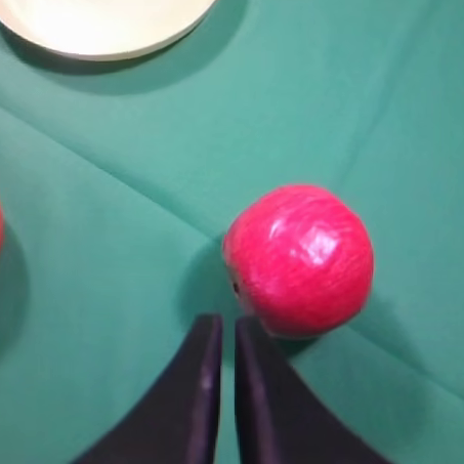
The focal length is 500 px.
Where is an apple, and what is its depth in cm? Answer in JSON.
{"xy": [298, 260], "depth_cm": 22.5}
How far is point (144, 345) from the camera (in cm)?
28.3
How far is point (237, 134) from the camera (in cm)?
32.2
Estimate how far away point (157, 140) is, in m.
0.32
